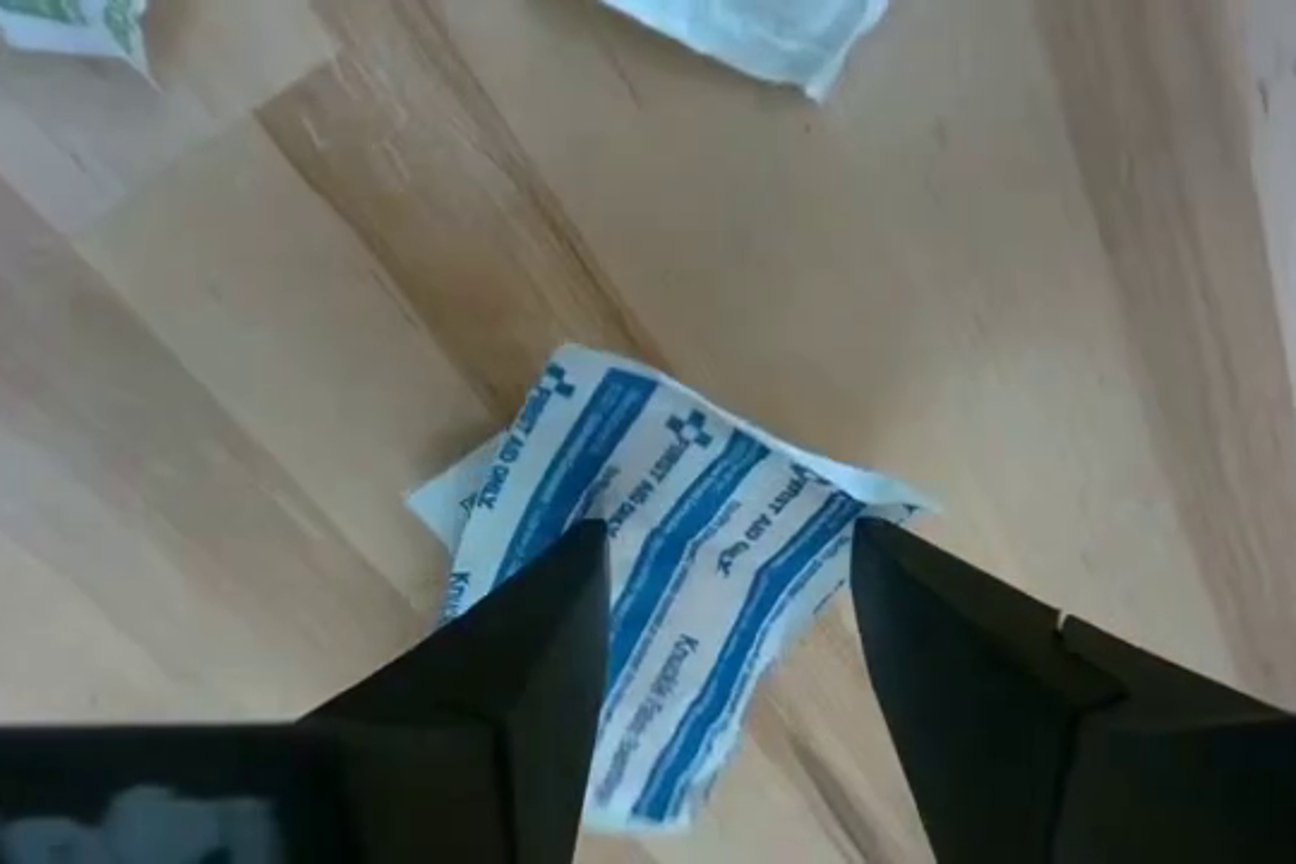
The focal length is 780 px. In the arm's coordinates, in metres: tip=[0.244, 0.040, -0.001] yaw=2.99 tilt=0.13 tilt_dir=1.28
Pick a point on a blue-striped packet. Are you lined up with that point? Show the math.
Blue-striped packet: pixel (658, 565)
Where the gripper would land: (746, 551)
Error right in the picture ≈ -0.012 m
Error up in the picture ≈ -0.002 m
Picture right, in the arm's axes = (cos(yaw), sin(yaw)) = (cos(2.99), sin(2.99)) = (-0.989, 0.151)
Picture up, in the arm's axes = (-sin(yaw), cos(yaw)) = (-0.151, -0.989)
Move = error right · picture right + error up · picture up = -0.012 · (-0.989, 0.151) + (-0.002) · (-0.151, -0.989) = (0.012, 0.000) m
Goal = tip + move = (0.244, 0.040) + (0.012, 0.000) = (0.256, 0.040) m
Length of the move = √(0.012² + 0.000²) = 0.012 m
Lined up (within 0.02 m)? 0.012 < 0.02, so yes
